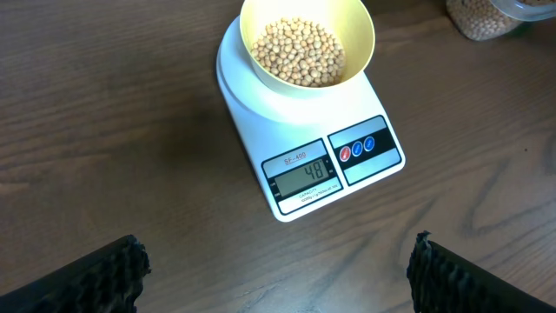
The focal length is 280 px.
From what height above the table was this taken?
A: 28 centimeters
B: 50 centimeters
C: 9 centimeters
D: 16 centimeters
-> A
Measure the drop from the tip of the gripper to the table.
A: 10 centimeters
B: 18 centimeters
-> B
